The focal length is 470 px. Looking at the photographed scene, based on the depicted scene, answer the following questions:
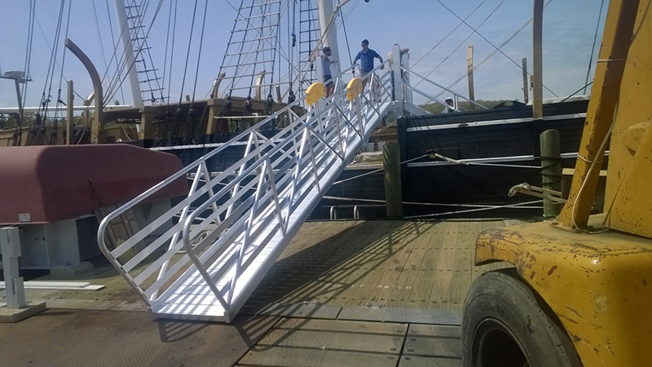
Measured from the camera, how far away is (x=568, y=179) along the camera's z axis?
4590mm

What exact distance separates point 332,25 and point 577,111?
6.29 meters

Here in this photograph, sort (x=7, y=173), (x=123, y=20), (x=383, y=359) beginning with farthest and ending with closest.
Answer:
(x=123, y=20), (x=7, y=173), (x=383, y=359)

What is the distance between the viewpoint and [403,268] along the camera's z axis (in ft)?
15.5

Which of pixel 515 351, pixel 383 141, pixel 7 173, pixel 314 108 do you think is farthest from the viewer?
pixel 383 141

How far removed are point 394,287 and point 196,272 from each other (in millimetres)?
2000

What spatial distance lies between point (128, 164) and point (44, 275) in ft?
5.97

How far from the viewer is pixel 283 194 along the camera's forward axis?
577 cm

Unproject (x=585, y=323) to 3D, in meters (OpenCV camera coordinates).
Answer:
(0.80, 0.43, 1.44)

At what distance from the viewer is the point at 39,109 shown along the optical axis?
49.7 ft

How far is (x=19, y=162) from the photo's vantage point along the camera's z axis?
210 inches

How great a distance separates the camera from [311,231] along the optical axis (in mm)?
7059

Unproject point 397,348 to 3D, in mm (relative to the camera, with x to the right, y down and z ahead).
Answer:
(464, 1074, 3041)

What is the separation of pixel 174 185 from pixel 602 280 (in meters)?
7.03

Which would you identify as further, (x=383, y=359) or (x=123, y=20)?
(x=123, y=20)

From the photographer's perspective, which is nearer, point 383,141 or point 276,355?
point 276,355

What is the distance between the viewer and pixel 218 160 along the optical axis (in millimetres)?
11086

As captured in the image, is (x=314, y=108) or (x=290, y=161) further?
(x=314, y=108)

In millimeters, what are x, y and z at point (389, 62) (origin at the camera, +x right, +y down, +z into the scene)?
(1397, -2643, 10203)

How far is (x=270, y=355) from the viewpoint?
10.3 ft

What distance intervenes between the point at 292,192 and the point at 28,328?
2.67m

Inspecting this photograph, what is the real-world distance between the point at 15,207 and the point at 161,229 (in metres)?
2.39

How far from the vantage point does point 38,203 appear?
17.2 ft
